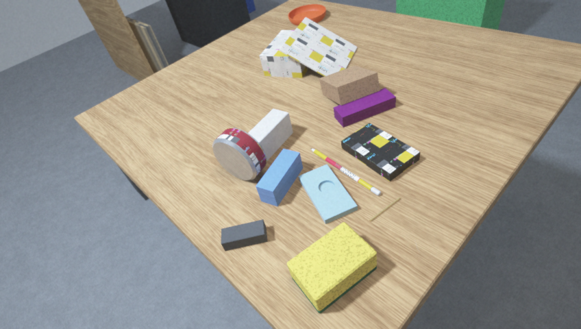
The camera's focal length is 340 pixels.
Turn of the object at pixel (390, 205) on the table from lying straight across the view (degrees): 35°
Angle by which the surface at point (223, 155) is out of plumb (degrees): 0°
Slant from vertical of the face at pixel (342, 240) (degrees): 90°
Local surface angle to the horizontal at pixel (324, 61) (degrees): 31°
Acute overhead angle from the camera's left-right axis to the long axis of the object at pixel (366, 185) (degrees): 51°
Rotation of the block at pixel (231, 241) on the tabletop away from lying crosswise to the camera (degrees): 8°
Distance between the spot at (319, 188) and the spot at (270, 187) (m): 0.08 meters
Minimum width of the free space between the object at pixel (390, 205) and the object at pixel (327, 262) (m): 0.04 meters
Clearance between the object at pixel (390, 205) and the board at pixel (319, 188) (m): 0.02 meters
